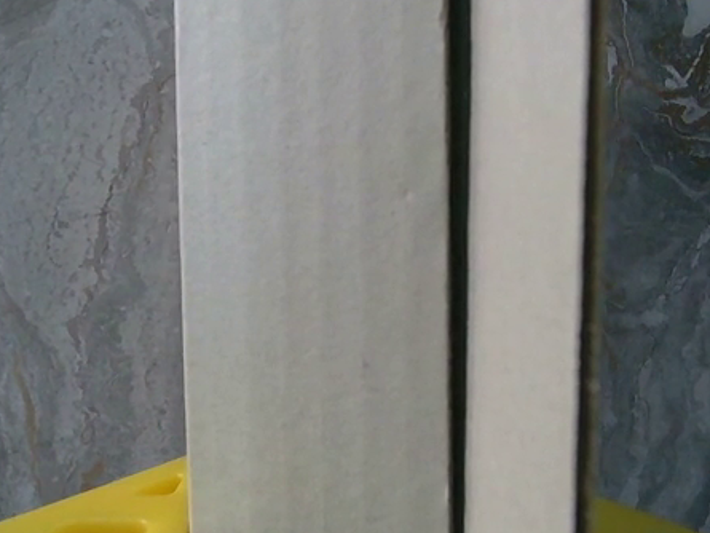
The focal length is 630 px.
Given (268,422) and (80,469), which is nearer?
(268,422)

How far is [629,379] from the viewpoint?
213 millimetres

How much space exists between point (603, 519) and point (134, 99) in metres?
0.164

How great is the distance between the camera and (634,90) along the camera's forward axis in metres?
0.206

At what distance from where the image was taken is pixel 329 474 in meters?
0.062

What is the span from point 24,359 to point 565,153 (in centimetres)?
17.9

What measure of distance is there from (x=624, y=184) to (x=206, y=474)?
0.184 meters

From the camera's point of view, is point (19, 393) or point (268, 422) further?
point (19, 393)

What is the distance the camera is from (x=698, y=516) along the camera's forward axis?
22.1cm

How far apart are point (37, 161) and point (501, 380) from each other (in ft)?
0.552

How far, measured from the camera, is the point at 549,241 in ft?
0.163

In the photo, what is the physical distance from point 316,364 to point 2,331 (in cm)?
15.5

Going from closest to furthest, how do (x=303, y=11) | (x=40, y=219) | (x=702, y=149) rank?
(x=303, y=11) → (x=40, y=219) → (x=702, y=149)

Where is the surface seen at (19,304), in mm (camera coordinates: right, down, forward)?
(-100, 11, 179)

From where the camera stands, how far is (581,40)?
4.7cm

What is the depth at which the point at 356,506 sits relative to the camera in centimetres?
6.2

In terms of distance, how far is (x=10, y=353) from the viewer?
17.9cm

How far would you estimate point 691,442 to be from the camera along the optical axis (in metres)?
0.218

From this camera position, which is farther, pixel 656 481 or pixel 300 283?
pixel 656 481

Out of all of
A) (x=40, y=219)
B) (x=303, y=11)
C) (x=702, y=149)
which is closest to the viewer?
(x=303, y=11)

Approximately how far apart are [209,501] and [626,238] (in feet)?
0.596

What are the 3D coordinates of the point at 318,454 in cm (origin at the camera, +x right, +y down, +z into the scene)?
(-0.4, 1.8, 6.2)

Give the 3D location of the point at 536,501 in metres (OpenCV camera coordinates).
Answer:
(0.014, 0.019, 0.051)
